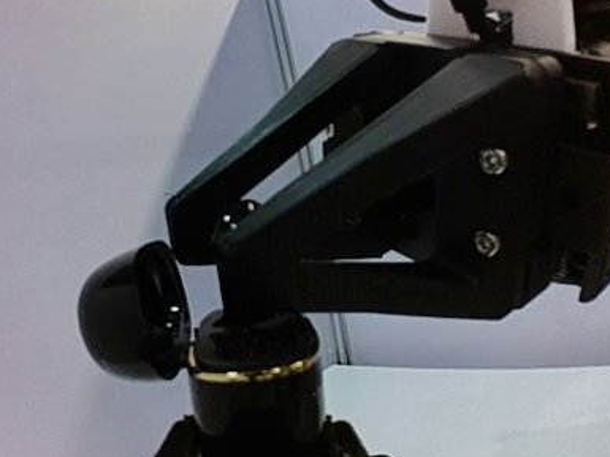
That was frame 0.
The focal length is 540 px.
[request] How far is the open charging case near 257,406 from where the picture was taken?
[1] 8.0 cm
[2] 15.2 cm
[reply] [1] 8.0 cm
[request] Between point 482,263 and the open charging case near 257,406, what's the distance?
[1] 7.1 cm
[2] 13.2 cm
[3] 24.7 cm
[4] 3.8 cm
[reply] [1] 7.1 cm
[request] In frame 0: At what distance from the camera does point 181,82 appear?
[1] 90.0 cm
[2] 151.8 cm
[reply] [1] 90.0 cm
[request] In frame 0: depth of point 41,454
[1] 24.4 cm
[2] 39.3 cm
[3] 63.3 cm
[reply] [3] 63.3 cm
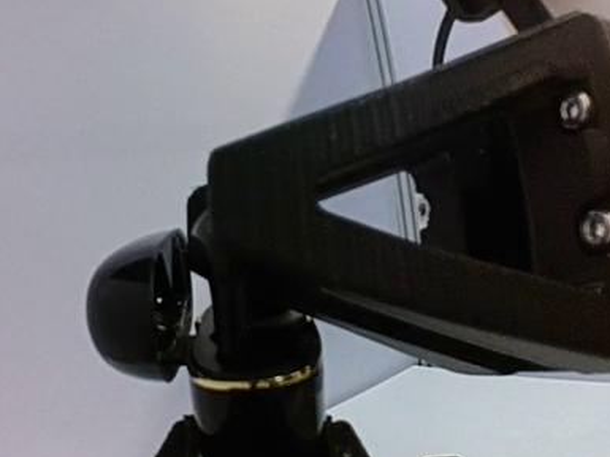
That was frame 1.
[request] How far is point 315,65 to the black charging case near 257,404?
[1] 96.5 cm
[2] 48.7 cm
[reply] [1] 96.5 cm
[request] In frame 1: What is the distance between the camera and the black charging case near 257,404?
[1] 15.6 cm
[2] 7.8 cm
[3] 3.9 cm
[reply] [2] 7.8 cm
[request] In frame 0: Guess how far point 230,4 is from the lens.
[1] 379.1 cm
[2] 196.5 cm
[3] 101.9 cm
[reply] [3] 101.9 cm
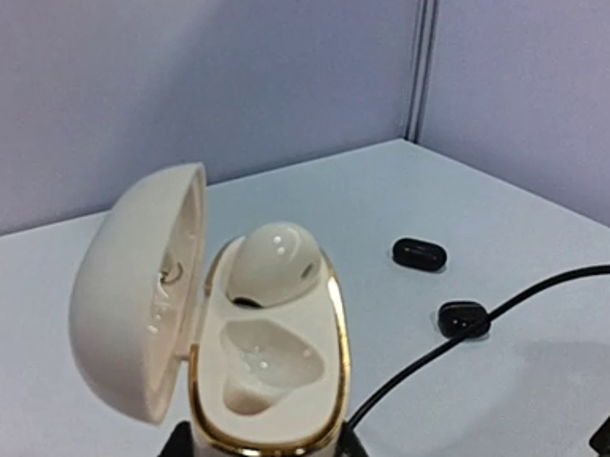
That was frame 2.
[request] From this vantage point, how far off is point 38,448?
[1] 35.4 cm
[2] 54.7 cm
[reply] [1] 35.4 cm
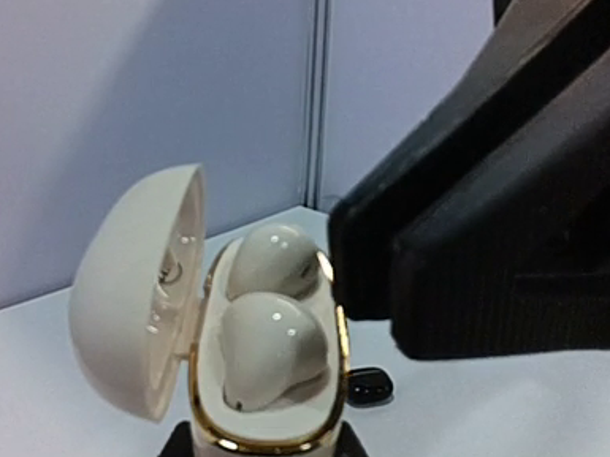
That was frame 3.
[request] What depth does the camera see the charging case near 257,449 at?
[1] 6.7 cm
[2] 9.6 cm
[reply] [1] 6.7 cm
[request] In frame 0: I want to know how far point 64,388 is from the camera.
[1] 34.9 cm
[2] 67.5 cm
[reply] [2] 67.5 cm
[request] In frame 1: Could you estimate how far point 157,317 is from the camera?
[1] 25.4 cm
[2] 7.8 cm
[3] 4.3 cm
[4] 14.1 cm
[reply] [2] 7.8 cm
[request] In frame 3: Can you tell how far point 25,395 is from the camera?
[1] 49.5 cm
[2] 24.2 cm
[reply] [1] 49.5 cm
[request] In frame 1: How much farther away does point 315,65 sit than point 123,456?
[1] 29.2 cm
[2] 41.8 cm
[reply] [1] 29.2 cm
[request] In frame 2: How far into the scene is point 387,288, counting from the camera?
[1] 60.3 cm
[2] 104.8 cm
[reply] [1] 60.3 cm
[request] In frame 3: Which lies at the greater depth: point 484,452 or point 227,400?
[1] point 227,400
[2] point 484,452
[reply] [2] point 484,452
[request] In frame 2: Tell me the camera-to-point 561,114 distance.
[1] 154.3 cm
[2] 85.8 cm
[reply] [2] 85.8 cm
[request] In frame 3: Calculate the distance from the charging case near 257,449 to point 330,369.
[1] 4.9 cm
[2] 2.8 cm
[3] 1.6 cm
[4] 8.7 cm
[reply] [3] 1.6 cm
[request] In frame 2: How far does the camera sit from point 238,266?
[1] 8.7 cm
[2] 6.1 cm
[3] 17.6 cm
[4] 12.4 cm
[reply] [1] 8.7 cm
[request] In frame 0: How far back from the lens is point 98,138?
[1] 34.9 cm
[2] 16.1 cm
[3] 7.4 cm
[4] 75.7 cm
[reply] [4] 75.7 cm
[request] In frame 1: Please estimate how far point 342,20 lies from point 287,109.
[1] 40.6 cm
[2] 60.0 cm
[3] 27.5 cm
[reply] [3] 27.5 cm
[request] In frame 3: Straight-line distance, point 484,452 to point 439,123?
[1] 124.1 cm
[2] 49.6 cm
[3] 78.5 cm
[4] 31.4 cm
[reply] [2] 49.6 cm
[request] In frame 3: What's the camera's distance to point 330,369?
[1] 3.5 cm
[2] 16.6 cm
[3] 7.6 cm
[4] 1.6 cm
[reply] [3] 7.6 cm
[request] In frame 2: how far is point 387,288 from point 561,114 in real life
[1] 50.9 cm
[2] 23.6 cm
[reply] [1] 50.9 cm
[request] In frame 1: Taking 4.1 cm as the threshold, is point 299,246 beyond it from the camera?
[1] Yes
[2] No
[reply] [1] Yes
